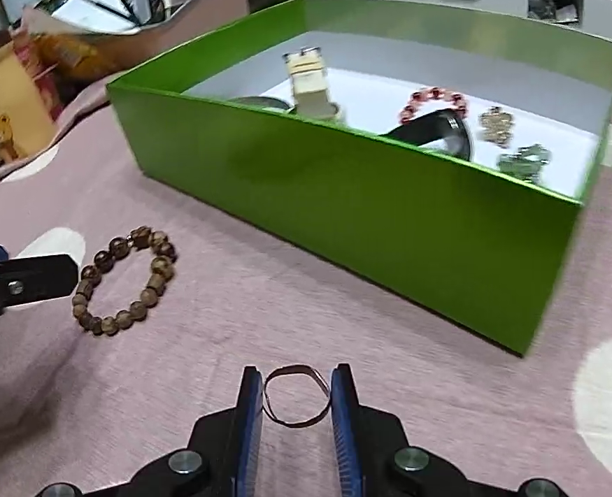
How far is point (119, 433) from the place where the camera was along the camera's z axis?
14.9 cm

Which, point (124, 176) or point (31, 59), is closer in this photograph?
point (124, 176)

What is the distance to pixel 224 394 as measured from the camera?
6.22 inches

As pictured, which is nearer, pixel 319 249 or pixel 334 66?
pixel 319 249

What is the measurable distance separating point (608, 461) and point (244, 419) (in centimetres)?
12.7

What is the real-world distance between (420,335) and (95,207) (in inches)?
9.06

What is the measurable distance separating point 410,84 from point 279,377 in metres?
0.267

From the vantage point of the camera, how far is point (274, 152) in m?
0.172

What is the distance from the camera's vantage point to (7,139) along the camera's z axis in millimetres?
352

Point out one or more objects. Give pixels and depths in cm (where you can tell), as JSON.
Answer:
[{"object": "cream watch", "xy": [311, 85], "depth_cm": 23.1}, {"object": "green box", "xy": [376, 207], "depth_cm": 15.4}, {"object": "red bead bracelet", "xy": [436, 101]}, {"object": "thin copper ring", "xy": [296, 394]}]

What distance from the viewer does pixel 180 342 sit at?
18.0 cm

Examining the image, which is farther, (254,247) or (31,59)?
(31,59)

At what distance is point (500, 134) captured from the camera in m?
0.247

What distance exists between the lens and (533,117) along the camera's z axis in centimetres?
27.1

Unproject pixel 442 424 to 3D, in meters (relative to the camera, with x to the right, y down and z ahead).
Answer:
(0.048, 0.061, 0.136)

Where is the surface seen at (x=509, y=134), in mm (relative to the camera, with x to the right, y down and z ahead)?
(129, -73, 245)

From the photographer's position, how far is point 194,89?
11.89 inches

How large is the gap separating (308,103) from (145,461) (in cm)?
20.0
